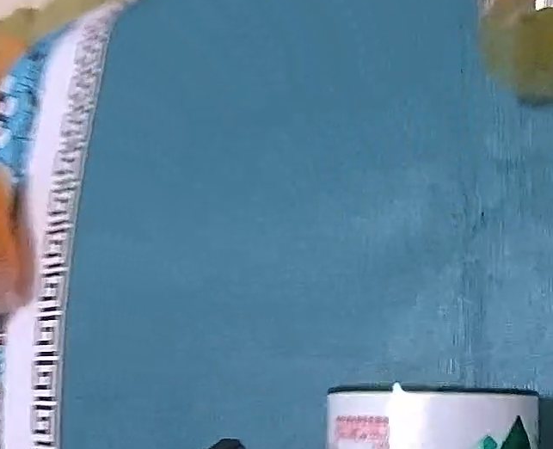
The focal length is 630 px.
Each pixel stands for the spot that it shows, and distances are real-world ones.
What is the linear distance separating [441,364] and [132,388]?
0.501ft

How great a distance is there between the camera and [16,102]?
424 millimetres

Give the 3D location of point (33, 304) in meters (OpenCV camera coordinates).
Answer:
(-0.143, 0.042, 0.352)

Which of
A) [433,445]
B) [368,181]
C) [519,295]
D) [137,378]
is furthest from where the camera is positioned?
[137,378]

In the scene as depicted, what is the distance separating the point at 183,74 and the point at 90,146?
0.072 m

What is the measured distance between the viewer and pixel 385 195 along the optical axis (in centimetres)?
23.7

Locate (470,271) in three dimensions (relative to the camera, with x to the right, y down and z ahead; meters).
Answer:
(0.065, 0.016, 0.210)

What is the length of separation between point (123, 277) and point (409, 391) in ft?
0.635

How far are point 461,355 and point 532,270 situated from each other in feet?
0.122

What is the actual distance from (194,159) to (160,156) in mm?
25

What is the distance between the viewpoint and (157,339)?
0.287m

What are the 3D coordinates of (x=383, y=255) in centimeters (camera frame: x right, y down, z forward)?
(3.9, 1.1, 23.1)

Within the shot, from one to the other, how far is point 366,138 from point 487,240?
6.6cm

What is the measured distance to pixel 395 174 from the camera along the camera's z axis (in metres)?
0.237

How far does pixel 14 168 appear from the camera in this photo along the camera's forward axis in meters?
0.401

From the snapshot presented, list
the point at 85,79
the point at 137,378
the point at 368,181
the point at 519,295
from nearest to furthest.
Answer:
1. the point at 519,295
2. the point at 368,181
3. the point at 137,378
4. the point at 85,79

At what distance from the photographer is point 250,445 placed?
0.245m

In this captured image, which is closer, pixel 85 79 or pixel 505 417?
pixel 505 417

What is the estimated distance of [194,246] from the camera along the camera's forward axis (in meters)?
0.287

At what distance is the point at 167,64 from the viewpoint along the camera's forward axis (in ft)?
1.097

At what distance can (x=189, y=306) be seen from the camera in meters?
0.280

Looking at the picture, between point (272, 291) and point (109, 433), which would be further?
point (109, 433)

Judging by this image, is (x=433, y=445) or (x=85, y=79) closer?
(x=433, y=445)
